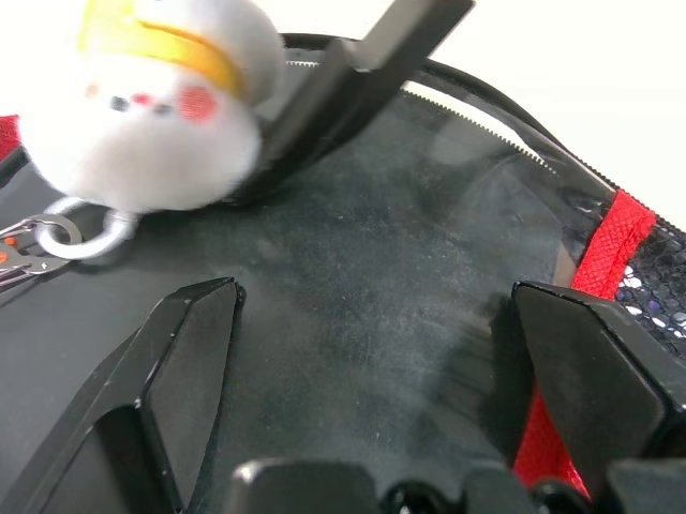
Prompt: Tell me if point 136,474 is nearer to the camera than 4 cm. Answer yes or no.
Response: no

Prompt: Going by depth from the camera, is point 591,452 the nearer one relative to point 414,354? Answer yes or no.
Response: yes

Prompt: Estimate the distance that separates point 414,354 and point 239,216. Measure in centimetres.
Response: As the crow flies, point 414,354 to point 239,216 is 5.7 cm.

